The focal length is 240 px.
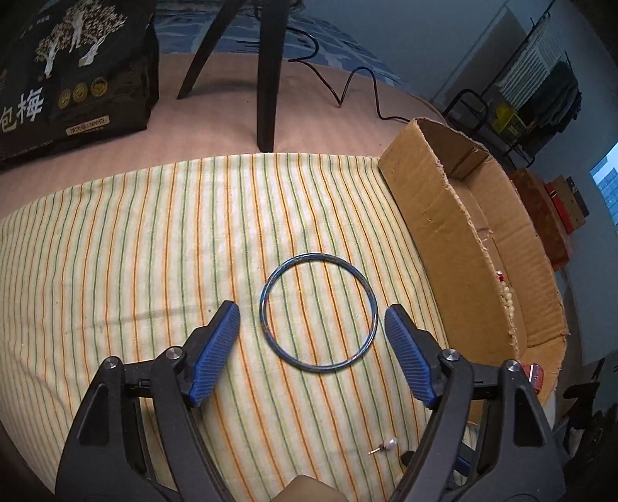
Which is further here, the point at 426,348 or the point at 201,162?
the point at 201,162

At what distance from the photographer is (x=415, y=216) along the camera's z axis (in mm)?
171

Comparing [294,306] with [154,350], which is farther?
[294,306]

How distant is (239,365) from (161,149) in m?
0.16

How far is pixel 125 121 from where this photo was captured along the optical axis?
13.5 cm

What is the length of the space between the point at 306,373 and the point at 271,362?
0.02m

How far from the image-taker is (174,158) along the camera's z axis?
149mm

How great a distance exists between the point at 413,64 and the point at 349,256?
187.6cm

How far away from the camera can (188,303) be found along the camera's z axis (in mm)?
108

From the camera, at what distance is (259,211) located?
147 millimetres

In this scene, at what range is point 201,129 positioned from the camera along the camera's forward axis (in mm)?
173

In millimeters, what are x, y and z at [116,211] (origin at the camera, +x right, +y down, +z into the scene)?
(-121, -21, 112)

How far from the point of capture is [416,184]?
0.16m

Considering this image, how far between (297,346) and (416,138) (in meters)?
0.17

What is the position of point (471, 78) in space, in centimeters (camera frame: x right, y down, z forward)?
(139.5, -142.2, 131.0)

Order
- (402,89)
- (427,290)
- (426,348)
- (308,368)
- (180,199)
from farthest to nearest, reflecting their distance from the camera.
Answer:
(402,89) → (427,290) → (180,199) → (308,368) → (426,348)

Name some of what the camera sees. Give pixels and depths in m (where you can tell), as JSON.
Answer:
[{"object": "open brown cardboard box", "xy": [432, 216], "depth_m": 0.151}, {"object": "yellow striped cloth", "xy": [135, 239], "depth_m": 0.110}, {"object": "thin blue-tinted metal bangle", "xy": [318, 312]}]

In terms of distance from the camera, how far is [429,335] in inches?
3.30
